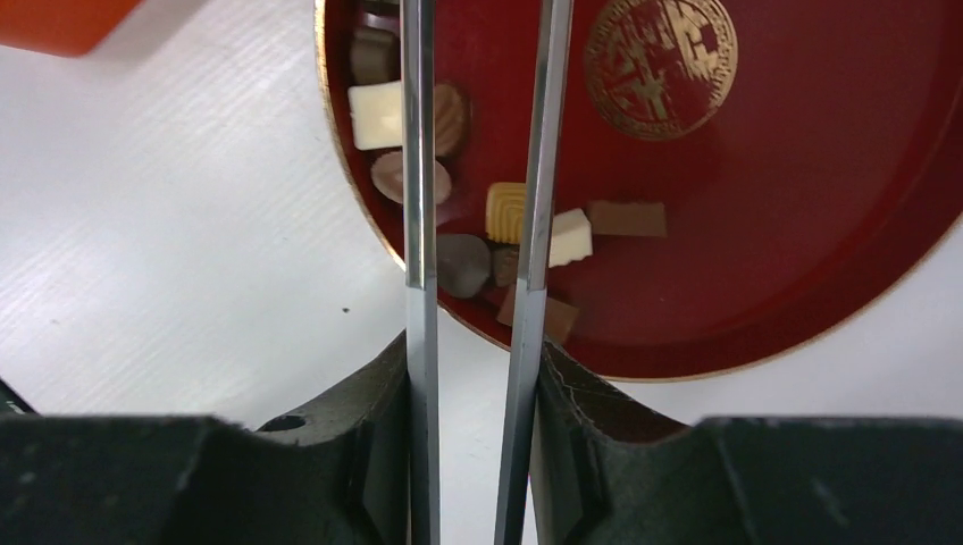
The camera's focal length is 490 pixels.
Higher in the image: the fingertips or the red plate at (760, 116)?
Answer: the red plate at (760, 116)
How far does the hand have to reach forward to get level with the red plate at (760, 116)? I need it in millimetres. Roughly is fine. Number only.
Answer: 123
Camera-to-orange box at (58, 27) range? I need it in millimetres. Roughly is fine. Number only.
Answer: 204
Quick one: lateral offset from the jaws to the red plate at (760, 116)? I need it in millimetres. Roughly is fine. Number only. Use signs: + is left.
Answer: -135
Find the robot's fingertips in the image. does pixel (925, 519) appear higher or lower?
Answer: lower
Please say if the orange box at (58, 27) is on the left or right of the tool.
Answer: left
